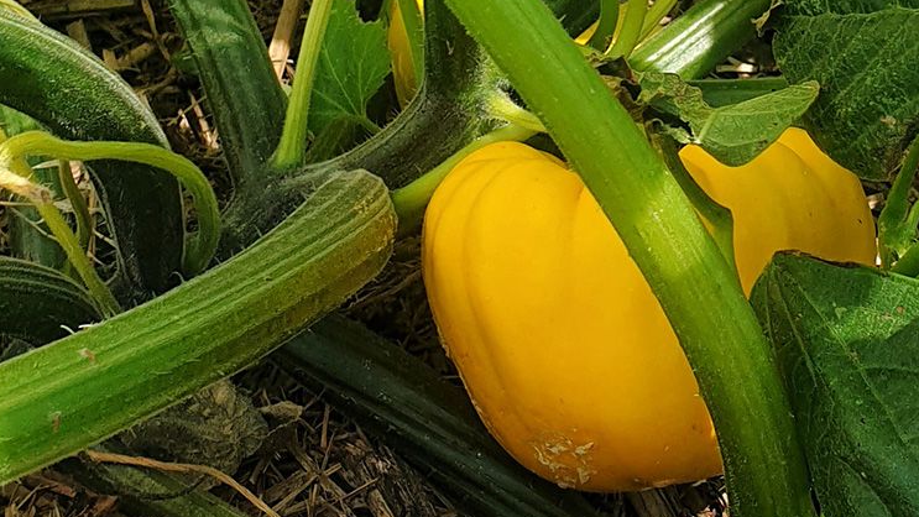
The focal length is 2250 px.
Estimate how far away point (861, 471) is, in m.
0.68
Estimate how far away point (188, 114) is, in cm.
94.0
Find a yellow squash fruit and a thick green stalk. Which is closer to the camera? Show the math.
Yellow squash fruit: pixel (598, 307), depth ~ 75.6 cm
Thick green stalk: pixel (527, 64), depth ~ 64.0 cm
Comparison: 64.0 < 75.6
Closer to the camera: thick green stalk
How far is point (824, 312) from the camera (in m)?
0.71
